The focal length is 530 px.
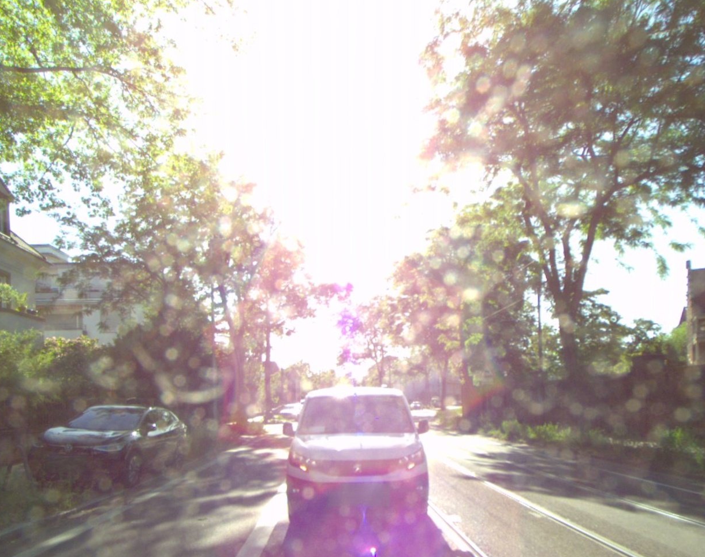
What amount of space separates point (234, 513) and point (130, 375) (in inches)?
840

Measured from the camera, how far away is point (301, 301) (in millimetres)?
39320

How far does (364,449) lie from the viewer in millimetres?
6169

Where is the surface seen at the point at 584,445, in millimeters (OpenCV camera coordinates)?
(6582, 4631, 14138)

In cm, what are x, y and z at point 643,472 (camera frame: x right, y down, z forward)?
(630, 412, 1065)

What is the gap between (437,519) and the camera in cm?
688

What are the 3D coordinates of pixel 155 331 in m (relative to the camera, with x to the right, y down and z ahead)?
(-10.27, 2.83, 27.61)

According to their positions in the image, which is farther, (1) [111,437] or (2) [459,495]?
(1) [111,437]

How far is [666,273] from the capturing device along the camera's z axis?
17.8 m

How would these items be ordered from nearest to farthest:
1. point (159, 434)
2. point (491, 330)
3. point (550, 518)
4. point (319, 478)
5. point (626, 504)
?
point (319, 478) < point (550, 518) < point (626, 504) < point (159, 434) < point (491, 330)

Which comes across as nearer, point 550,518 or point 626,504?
point 550,518

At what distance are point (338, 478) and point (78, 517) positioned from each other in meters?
4.72

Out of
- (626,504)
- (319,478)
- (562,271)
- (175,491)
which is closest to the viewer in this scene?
(319,478)

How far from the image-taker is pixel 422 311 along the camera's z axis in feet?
146

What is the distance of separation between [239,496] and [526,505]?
16.8 feet

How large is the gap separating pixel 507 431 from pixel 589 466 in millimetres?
7778

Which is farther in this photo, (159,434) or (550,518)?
(159,434)

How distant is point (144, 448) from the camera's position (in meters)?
10.2

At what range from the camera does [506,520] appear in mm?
6648

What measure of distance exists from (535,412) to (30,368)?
22303 millimetres

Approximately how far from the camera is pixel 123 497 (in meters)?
9.33

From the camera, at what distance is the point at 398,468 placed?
233 inches

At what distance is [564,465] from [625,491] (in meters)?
3.65
